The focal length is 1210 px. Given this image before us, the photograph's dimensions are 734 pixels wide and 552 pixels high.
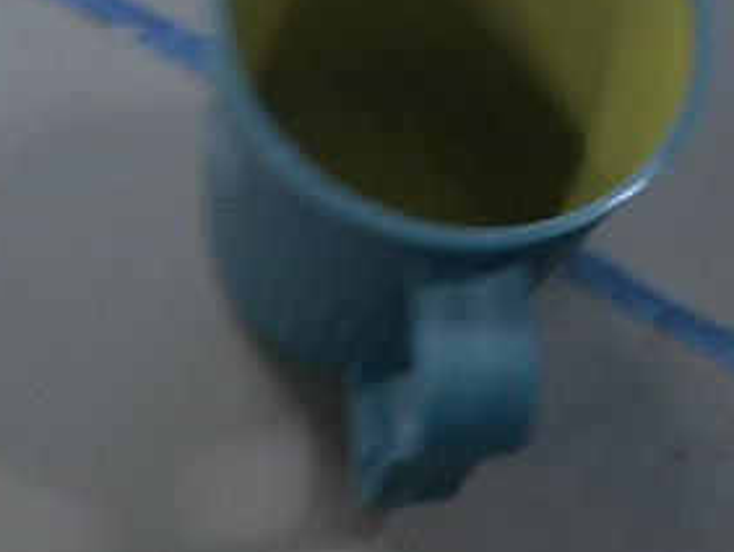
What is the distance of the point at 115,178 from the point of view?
27.2 cm

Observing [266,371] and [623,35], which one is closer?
[623,35]

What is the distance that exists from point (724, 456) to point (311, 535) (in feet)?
0.303

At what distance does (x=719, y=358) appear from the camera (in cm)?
27.9

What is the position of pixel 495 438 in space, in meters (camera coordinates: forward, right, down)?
(0.186, 0.019, 0.024)

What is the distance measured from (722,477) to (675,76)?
105mm

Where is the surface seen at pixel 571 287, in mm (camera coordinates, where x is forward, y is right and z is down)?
(279, 47, 2)

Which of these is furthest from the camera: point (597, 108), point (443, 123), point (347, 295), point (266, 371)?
point (443, 123)

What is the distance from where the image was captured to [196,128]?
11.00 inches

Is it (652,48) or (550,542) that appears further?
(550,542)

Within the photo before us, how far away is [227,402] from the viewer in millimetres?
259

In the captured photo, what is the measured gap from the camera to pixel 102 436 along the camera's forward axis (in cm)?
25.2

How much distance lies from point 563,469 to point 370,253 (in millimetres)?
99

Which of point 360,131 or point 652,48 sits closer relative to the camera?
point 652,48

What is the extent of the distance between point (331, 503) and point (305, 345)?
1.32 inches

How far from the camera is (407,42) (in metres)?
0.269

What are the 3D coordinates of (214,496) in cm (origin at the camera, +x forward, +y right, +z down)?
(25.2, -3.1, 4.5)

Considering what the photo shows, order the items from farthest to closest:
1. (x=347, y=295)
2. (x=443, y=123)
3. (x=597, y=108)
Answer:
(x=443, y=123)
(x=597, y=108)
(x=347, y=295)

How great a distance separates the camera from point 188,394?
0.258 metres

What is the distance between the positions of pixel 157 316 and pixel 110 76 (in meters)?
0.060

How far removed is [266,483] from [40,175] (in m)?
0.085

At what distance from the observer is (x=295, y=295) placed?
0.735ft

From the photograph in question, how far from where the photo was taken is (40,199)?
268mm
